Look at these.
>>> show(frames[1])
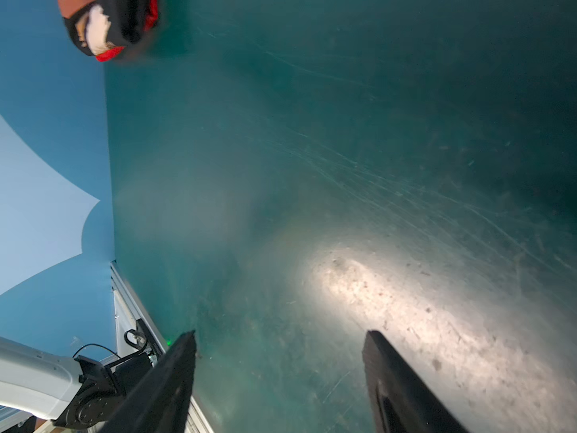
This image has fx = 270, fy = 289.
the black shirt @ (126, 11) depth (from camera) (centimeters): 29.1
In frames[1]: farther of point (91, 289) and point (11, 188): point (91, 289)
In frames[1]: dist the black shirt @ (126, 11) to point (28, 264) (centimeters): 58.4
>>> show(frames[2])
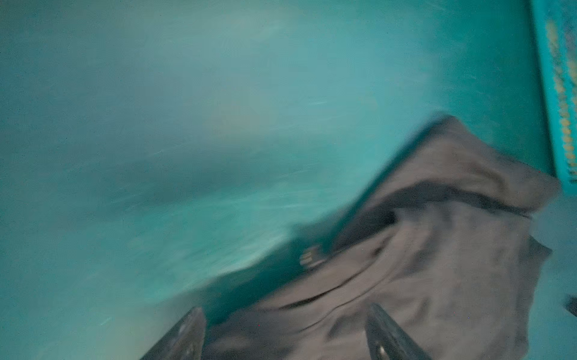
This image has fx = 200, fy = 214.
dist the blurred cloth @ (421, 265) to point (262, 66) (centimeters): 23.2
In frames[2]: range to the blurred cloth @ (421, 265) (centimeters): 19.4
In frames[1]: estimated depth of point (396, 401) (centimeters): 7.7
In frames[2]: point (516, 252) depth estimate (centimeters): 22.6
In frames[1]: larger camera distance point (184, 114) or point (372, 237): point (184, 114)
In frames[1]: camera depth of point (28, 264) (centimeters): 57.5
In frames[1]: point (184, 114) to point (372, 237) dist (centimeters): 25.7
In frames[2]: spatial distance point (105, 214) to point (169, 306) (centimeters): 8.5
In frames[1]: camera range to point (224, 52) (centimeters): 24.0
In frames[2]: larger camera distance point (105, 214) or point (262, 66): point (262, 66)
